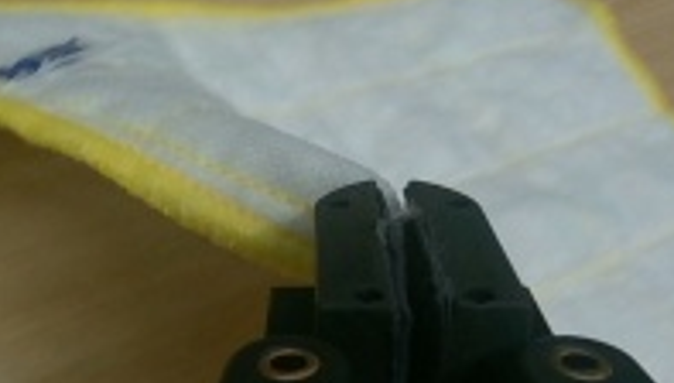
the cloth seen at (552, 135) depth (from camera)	26.5 cm
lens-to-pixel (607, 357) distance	7.4 cm
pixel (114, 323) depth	17.2 cm
